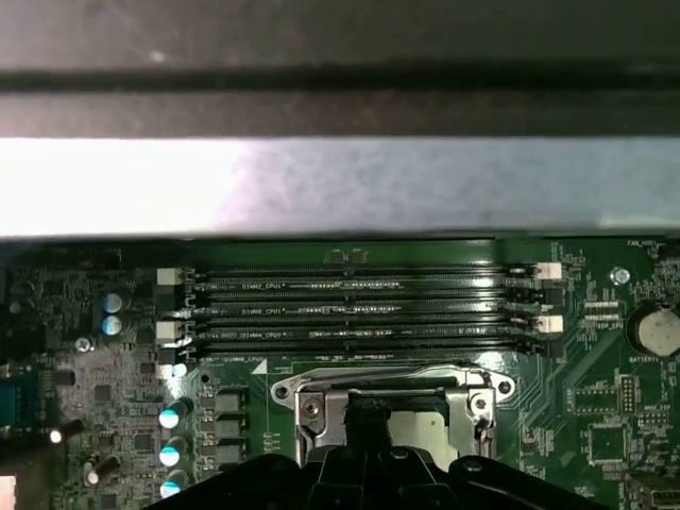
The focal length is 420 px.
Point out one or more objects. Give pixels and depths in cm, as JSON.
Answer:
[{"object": "green circuit board", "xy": [595, 404], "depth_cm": 18.2}]

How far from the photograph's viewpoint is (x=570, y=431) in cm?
18.1

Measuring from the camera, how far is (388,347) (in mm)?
178

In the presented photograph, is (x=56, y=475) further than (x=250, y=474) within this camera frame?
Yes

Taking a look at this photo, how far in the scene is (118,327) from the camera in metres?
0.169

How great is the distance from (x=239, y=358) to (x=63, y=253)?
0.087 meters

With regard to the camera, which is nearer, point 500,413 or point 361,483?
point 361,483

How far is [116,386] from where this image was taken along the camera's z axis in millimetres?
176

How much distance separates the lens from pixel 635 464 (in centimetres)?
18.2

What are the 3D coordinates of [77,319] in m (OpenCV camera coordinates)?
(-0.111, 0.025, 0.177)

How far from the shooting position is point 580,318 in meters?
0.182

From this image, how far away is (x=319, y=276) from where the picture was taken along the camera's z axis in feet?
0.585

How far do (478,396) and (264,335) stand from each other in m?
0.093

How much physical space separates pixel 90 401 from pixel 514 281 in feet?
0.610

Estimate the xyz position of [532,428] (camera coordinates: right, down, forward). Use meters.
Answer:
(0.084, 0.073, 0.181)

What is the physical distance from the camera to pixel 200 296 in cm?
17.4

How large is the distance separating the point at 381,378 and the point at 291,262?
62mm
